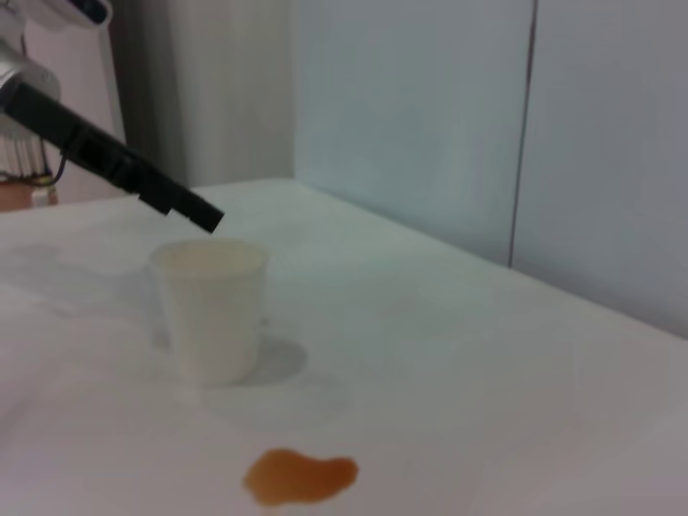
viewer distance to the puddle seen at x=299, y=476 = 0.342 m.
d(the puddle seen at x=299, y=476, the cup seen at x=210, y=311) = 0.115 m.
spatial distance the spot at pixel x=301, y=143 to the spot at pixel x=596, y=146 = 0.484 m.
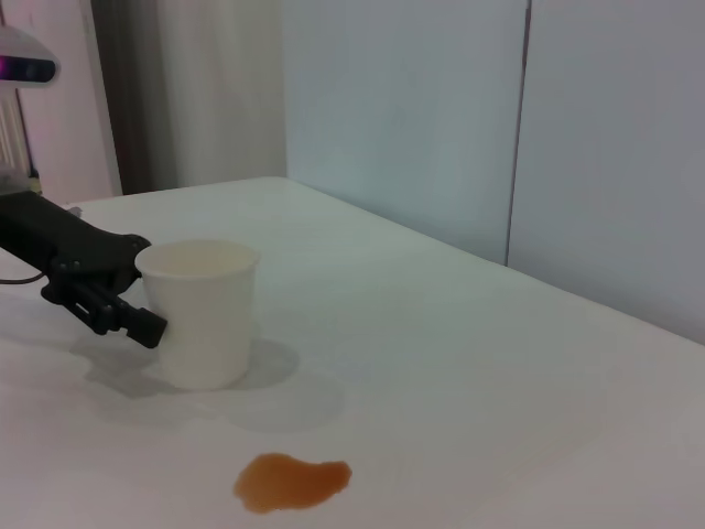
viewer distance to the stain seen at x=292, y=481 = 0.346 m.
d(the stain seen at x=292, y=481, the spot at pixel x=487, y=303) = 0.272 m.
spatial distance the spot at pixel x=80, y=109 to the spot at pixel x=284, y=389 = 1.447 m.
